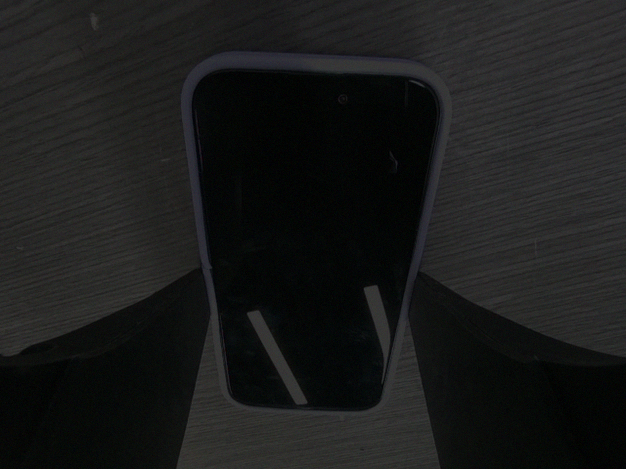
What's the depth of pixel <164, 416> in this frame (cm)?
10 cm.
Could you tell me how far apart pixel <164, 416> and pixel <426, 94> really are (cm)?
11 cm.
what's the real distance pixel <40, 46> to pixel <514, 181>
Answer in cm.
15 cm.
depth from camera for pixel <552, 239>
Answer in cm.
14 cm.
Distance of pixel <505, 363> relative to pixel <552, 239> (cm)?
9 cm.
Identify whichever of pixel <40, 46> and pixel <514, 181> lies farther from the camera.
Pixel <514, 181>.
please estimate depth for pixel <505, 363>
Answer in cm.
7 cm.
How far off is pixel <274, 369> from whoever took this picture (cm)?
16 cm.
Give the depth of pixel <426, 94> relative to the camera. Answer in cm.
11 cm.
